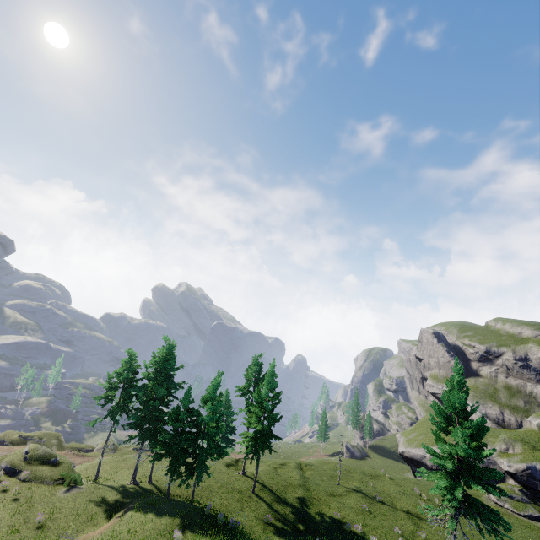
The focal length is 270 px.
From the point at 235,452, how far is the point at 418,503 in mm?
53490

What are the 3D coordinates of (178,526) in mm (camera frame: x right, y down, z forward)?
(-6055, 16994, 17859)

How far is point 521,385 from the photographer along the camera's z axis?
55500 millimetres

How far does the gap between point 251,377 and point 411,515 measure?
22.5 meters

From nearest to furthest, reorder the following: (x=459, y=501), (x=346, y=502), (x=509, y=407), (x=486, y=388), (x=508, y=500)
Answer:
(x=459, y=501) → (x=346, y=502) → (x=508, y=500) → (x=509, y=407) → (x=486, y=388)

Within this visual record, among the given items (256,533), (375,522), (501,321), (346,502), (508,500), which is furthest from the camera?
(501,321)

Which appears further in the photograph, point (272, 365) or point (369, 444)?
point (369, 444)

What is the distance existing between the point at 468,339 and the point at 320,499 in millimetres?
58195

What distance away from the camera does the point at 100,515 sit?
2077cm

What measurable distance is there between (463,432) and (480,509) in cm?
470

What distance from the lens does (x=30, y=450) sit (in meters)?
25.9

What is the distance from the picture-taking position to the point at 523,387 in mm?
54906

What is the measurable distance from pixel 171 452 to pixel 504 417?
201ft

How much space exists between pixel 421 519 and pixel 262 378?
866 inches

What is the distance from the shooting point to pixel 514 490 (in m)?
35.3

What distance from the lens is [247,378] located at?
112 ft

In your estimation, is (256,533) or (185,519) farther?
(256,533)

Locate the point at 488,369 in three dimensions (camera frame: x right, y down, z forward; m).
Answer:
(48.86, 22.31, 60.25)

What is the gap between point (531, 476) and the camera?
35656mm

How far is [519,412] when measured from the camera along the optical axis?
51.3m

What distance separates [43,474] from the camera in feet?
78.7

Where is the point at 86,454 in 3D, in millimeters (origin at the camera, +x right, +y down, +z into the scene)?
(-35068, 35229, 51594)

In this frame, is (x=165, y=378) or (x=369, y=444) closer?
(x=165, y=378)
